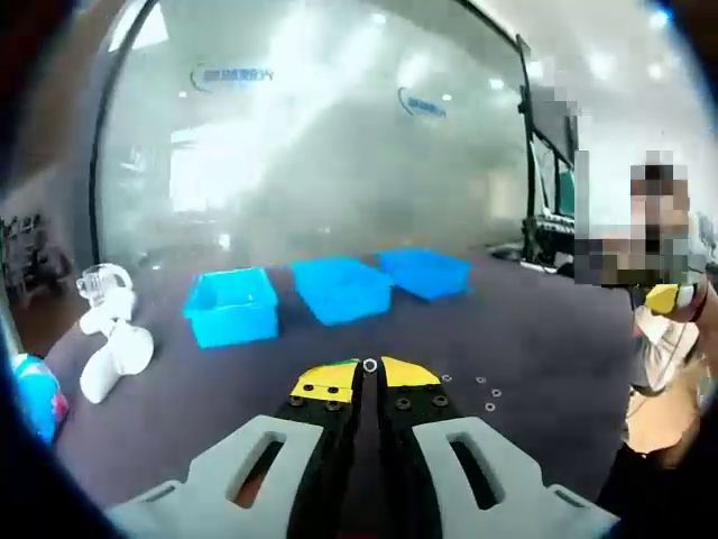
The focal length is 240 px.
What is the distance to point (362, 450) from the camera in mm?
128

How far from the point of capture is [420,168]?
0.767 metres

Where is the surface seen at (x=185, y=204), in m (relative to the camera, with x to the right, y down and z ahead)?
(-0.437, -0.134, 0.445)

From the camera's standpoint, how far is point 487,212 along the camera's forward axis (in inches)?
40.34

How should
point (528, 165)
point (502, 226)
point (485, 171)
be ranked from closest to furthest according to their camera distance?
1. point (528, 165)
2. point (485, 171)
3. point (502, 226)

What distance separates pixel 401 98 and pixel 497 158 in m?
0.646

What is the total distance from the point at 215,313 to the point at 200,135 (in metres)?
0.471

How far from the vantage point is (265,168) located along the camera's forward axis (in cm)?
52.8

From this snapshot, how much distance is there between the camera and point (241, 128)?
467mm

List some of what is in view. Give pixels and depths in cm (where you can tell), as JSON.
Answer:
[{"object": "small washer", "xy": [370, 365]}, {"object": "dark tabletop", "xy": [539, 337], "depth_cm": 25.0}]

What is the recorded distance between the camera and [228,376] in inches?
7.49

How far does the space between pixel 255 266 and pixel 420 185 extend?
23.07 inches

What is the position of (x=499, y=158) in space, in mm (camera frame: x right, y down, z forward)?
(691, -523, 1013)

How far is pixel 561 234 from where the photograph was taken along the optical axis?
0.557 meters

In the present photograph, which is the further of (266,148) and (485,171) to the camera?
(485,171)

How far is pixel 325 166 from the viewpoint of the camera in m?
0.605

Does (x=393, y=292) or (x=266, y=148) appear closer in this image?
(x=393, y=292)

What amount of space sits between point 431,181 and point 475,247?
0.308 metres
